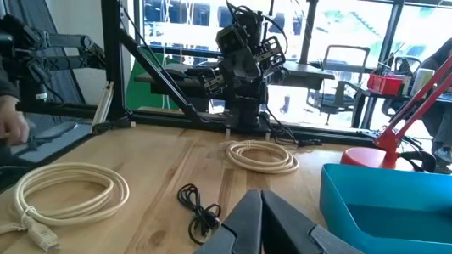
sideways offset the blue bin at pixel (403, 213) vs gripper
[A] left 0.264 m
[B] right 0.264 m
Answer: B
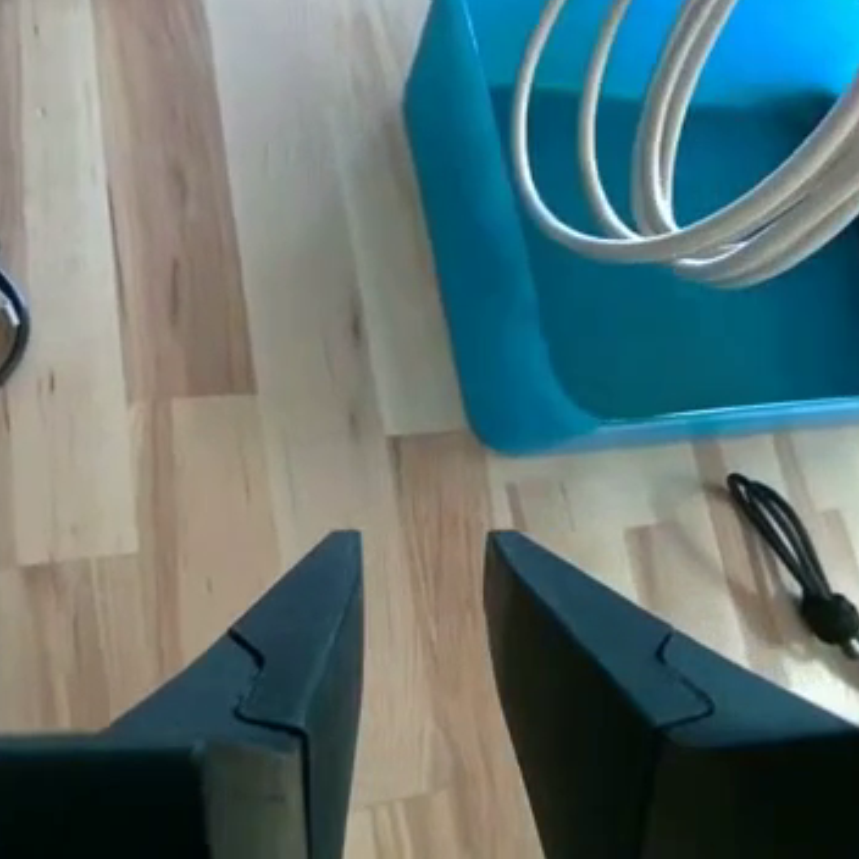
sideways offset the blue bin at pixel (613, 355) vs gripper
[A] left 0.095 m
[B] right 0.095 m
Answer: B
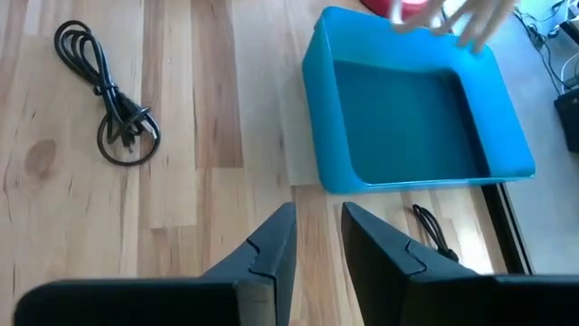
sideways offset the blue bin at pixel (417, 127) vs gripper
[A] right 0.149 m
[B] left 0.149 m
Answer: A
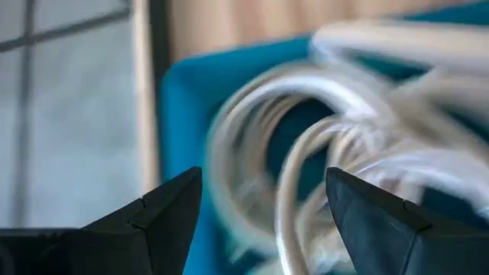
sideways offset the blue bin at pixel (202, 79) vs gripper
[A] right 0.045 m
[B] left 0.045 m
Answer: B
